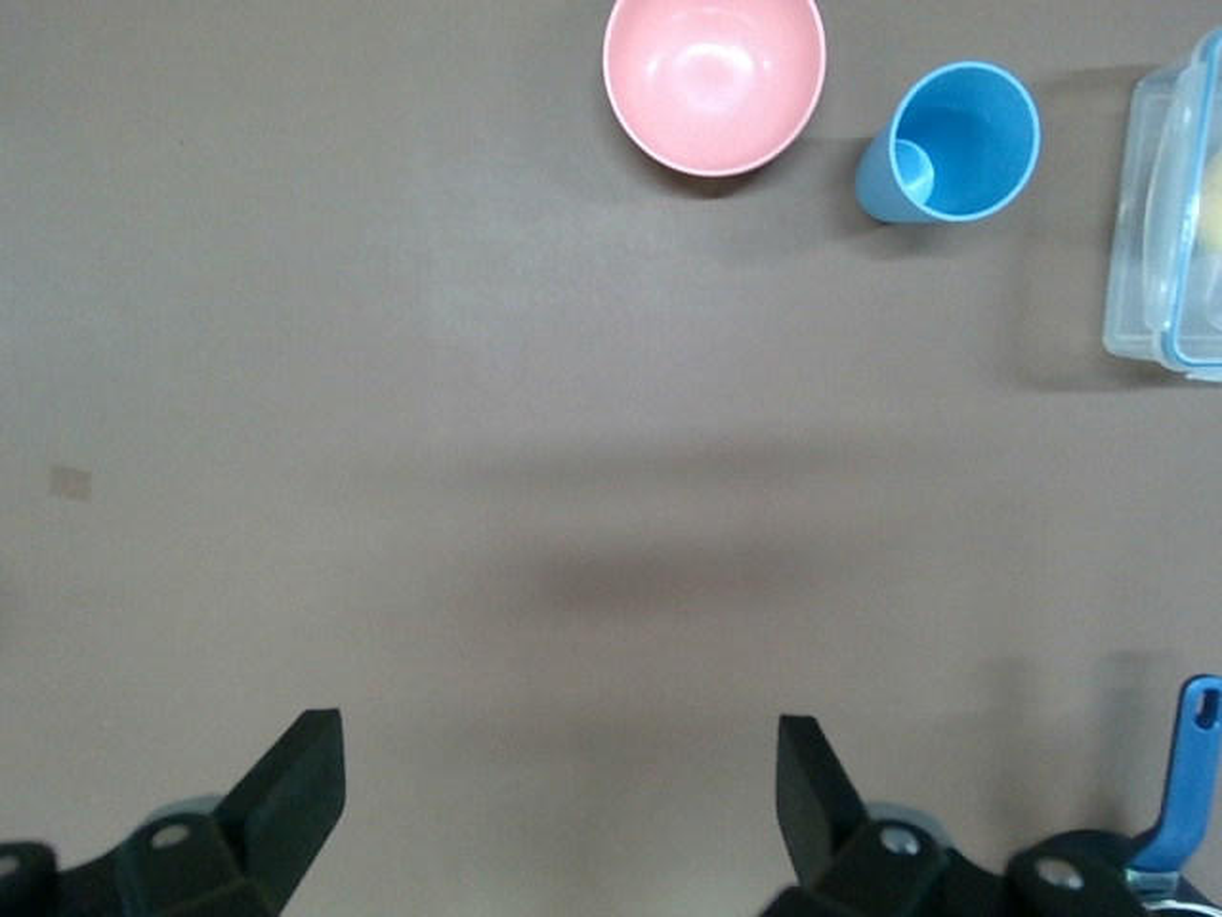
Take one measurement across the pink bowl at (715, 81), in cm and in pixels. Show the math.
Actual span ≈ 13.0 cm
Edges: (608, 87), (820, 87)
Span in pixels = 820 - 608 = 212 px
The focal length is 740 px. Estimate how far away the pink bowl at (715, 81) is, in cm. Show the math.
Depth = focal length · actual span / span in pixels = 740 · 13.0 / 212 = 45.4 cm
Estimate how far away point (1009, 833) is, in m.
0.595
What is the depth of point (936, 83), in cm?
40.8
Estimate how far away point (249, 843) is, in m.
0.113
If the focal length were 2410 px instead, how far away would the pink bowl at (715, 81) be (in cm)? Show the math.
Depth = focal length · actual span / span in pixels = 2410 · 13.0 / 212 = 147.8 cm
